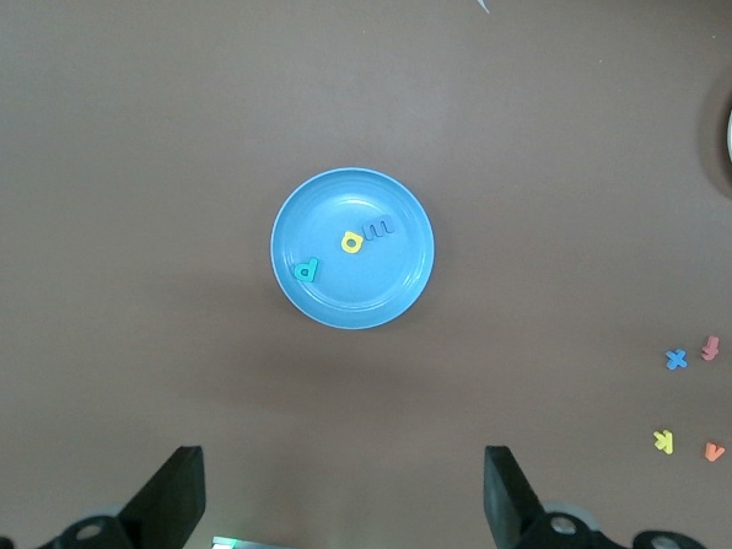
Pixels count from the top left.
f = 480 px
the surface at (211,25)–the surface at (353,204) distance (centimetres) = 26.3
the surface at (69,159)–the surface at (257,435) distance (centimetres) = 42.1
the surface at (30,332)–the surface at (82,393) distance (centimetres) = 10.3
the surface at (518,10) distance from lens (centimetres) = 55.4
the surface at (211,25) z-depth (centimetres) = 55.4
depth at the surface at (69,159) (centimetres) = 57.9
